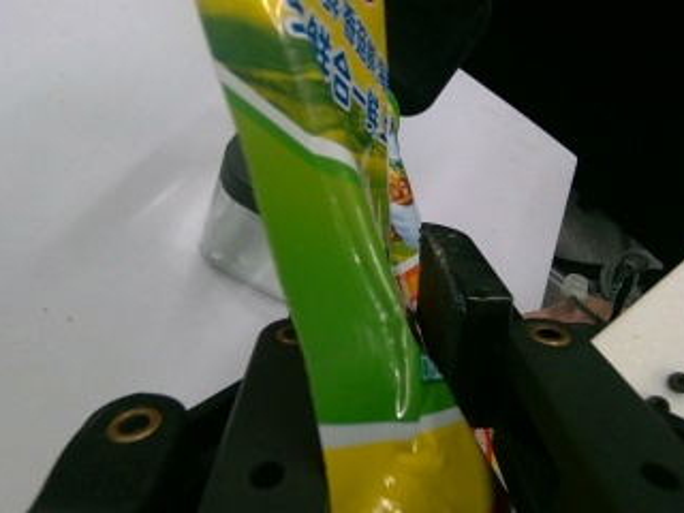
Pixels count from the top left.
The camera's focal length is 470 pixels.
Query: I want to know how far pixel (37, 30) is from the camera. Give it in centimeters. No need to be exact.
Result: ~29 centimeters
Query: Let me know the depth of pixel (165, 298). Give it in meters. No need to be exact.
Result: ~0.24 meters
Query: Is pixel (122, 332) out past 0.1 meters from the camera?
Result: Yes
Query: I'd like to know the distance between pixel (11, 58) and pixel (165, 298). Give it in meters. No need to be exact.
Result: ~0.18 meters
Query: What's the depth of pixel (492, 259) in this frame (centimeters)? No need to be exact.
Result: ~36 centimeters
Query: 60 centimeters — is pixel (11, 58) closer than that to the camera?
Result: Yes
